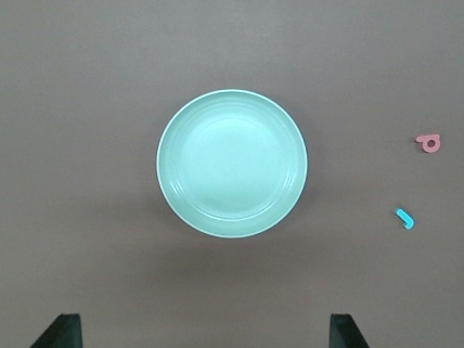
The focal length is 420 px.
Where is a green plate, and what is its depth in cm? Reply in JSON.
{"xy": [231, 151], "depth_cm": 57.1}
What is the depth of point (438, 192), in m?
0.59
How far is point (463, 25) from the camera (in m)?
0.56
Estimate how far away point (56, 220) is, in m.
0.59
